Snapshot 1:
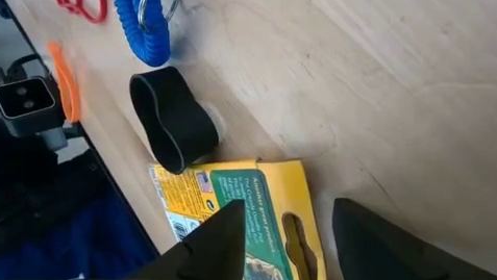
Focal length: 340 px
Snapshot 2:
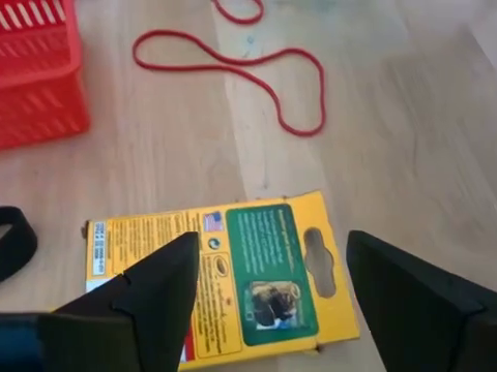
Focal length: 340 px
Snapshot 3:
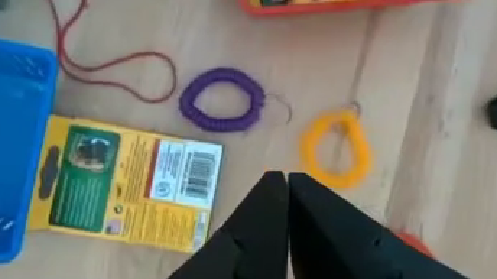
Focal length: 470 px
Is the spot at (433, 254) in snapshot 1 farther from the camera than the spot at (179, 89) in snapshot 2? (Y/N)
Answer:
N.
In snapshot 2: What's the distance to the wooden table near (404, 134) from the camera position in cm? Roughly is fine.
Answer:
21 centimeters.
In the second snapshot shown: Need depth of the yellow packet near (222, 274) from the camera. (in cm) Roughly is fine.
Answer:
16 centimeters.
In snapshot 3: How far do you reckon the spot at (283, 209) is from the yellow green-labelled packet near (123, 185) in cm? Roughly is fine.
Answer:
23 centimeters.
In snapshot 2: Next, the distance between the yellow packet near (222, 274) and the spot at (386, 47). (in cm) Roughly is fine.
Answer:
21 centimeters.
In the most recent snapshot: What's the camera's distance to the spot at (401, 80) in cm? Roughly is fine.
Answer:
33 centimeters.
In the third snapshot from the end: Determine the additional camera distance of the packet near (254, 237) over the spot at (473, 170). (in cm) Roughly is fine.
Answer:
6 centimeters.
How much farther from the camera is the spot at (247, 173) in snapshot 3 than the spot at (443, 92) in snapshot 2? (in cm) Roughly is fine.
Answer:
8 centimeters.
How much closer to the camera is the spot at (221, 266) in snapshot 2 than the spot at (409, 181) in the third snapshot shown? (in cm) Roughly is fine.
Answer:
18 centimeters.
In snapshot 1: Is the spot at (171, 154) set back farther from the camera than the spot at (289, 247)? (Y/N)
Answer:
Y.
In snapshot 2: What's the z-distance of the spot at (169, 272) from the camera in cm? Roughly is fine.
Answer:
7 centimeters.
